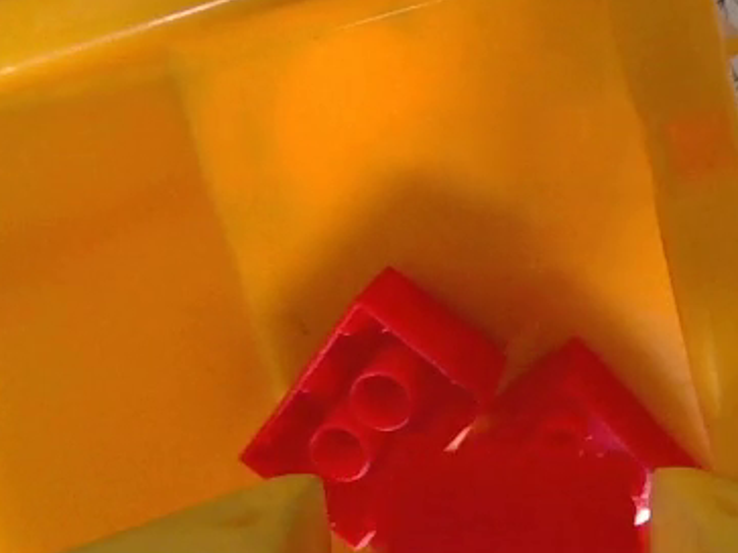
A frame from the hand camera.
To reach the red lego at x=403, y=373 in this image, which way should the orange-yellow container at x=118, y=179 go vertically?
Down.
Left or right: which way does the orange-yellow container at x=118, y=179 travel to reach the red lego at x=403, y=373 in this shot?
Right.
